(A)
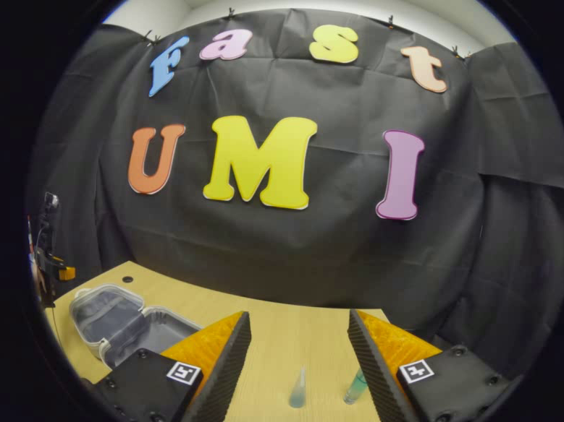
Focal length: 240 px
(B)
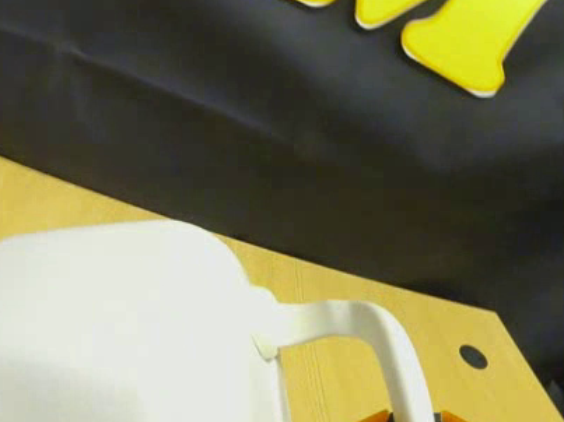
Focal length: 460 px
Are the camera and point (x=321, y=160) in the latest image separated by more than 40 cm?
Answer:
yes
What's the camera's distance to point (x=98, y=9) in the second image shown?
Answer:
It's roughly 41.1 cm from the lens.
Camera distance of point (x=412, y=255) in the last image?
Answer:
It's roughly 62.4 cm from the lens.
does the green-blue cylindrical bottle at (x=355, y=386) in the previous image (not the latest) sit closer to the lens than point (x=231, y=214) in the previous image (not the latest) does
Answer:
yes
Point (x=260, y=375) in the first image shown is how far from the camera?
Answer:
Approximately 43.0 cm.
